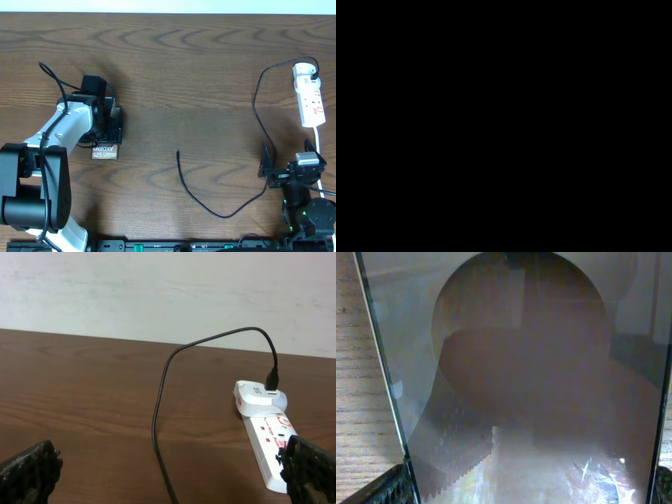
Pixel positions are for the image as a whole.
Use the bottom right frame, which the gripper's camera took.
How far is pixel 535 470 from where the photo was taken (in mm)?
98

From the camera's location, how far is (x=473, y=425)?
0.310 ft

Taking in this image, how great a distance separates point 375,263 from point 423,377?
1.31 inches

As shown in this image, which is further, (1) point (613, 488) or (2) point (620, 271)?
(1) point (613, 488)

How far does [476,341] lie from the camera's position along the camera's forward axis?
0.085 meters

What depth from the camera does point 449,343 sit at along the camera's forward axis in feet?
0.284

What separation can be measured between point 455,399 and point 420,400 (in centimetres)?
1.1

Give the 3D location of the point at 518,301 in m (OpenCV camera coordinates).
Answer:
(0.004, -0.021, 0.080)

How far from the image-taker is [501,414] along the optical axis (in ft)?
0.303

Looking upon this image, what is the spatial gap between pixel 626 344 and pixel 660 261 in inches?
0.95

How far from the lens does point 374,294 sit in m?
0.085

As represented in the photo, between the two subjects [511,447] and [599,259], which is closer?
[599,259]

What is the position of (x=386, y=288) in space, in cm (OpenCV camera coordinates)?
(-3.1, -2.4, 8.3)

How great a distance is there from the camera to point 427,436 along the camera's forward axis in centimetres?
9.8

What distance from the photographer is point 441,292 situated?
0.268 ft

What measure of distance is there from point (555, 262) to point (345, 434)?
86 millimetres
